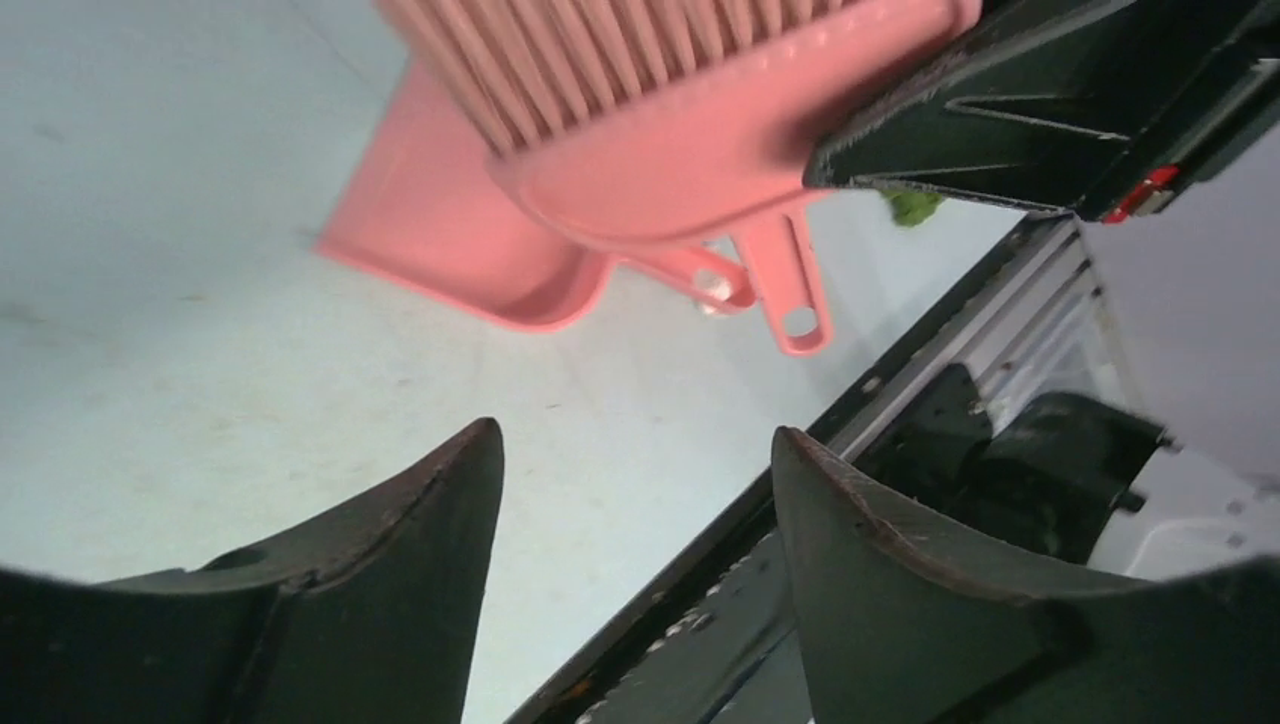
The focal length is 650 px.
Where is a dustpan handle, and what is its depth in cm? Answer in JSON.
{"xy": [770, 242], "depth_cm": 19.4}
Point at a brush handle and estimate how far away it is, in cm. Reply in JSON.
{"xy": [686, 267], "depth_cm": 34.2}
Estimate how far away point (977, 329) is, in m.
0.507
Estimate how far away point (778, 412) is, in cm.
41.2
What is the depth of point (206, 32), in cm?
27.1
